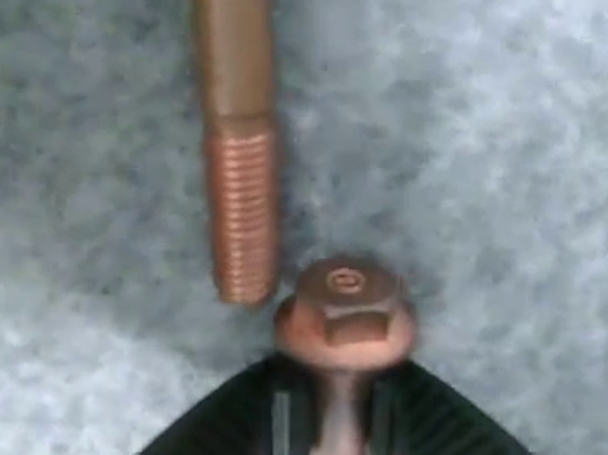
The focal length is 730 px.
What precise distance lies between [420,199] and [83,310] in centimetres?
6.5

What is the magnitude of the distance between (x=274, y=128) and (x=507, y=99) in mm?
36

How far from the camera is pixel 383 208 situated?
123 mm

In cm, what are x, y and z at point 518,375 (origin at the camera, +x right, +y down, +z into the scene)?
(4.2, 2.9, 13.9)

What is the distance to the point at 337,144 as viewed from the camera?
11.7 cm

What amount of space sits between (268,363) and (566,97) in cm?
6.4

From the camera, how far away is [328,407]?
0.117m

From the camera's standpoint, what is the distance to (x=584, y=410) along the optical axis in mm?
143

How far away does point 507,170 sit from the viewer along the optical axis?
118 millimetres

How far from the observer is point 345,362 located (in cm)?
11.0

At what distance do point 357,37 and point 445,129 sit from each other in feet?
0.067

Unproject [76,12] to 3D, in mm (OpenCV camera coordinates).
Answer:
(-33, -32, 112)

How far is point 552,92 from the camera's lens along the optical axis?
0.366ft

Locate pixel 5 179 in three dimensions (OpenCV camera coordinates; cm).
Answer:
(-4.9, -0.8, 12.5)

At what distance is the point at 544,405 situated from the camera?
0.469 ft

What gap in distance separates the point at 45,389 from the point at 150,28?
0.248ft

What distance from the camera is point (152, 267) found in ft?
0.437

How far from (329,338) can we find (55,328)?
0.059 metres
